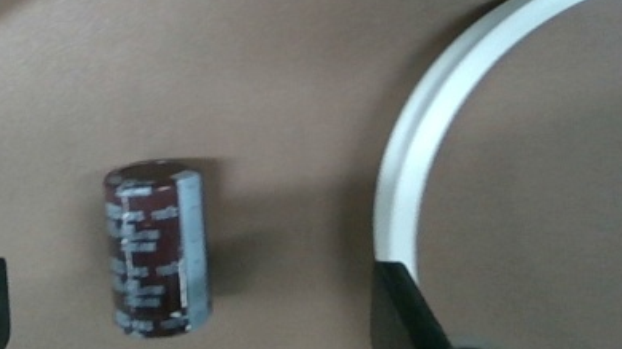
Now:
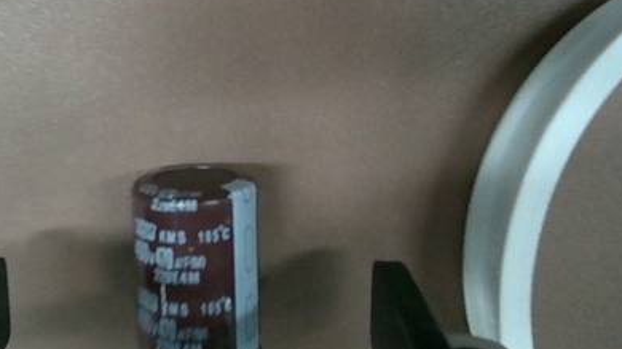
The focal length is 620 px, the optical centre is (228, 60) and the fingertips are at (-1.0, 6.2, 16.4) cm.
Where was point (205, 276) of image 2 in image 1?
[160, 245]
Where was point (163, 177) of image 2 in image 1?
[128, 171]
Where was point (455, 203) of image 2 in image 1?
[366, 186]
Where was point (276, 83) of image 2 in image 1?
[219, 93]
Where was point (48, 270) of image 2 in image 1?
[42, 246]
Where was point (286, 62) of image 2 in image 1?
[226, 76]
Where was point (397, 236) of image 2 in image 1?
[321, 213]
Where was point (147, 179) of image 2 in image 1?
[116, 172]
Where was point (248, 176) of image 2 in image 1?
[195, 167]
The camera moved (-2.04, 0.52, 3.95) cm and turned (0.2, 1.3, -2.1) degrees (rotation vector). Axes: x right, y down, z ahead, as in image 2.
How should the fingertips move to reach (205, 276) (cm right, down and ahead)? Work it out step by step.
Match in image 1: (160, 245)
Lens distortion: small
Without the rotation = (160, 245) rotated by (-0.2, -1.3, 2.1) degrees = (139, 245)
Parallax in x = 139 - 205 = -66 px
Pixels from centre = 139 - 228 = -89 px
Depth = (focal length · move right - pixels from centre · move ahead) / parallax = (620 · (-2.04) - (-89) · 3.95) / (-66) = (-1264.8 - (-351.55)) / (-66) = -913.25 / (-66) = 13.8 cm
Right of the camera = (x - centre x) · depth / focal length = (205 - 228) · 13.8 / 620 = -0.5 cm
Down from the camera = (y - centre y) · depth / focal length = (276 - 60) · 13.8 / 620 = 4.8 cm
From the fingertips = (right, down, depth) - fingertips = (-0.5, 4.8, 13.8) - (-1.0, 6.2, 16.4) = (0.5, -1.4, -2.6) cm
Between the fingers? maybe
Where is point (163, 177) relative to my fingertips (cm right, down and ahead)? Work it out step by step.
Match in image 1: (128, 171)
Lens distortion: small
Without the rotation = (128, 171) rotated by (-0.2, -1.3, 2.1) degrees = (109, 170)
Parallax in x = 109 - 163 = -54 px
Pixels from centre = 109 - 228 = -119 px
Depth = (focal length · move right - pixels from centre · move ahead) / parallax = (620 · (-2.04) - (-119) · 3.95) / (-54) = (-1264.8 - (-470.05)) / (-54) = -794.75 / (-54) = 14.7 cm
Right of the camera = (x - centre x) · depth / focal length = (163 - 228) · 14.7 / 620 = -1.5 cm
Down from the camera = (y - centre y) · depth / focal length = (177 - 60) · 14.7 / 620 = 2.8 cm
From the fingertips = (right, down, depth) - fingertips = (-1.5, 2.8, 14.7) - (-1.0, 6.2, 16.4) = (-0.5, -3.4, -1.7) cm
Between the fingers? no
